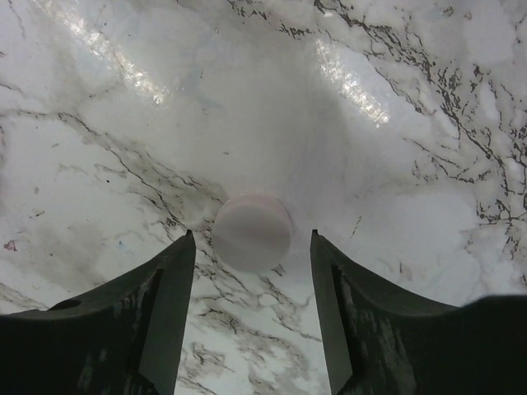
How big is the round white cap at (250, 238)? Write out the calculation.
True size ≈ 4.2 cm
Edges: (246, 272), (257, 193)
Apparent size = √((257 − 246)² + (272 − 193)²) = 80 px
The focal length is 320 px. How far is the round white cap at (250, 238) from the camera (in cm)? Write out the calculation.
Distance = focal length × true size / apparent size = 320 × 4.2 / 80 = 16.8 cm
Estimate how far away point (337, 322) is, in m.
0.10
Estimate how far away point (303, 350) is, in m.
0.21
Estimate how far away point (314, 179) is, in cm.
15.6
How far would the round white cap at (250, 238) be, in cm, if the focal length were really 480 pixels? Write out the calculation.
Distance = focal length × true size / apparent size = 480 × 4.2 / 80 = 25.2 cm
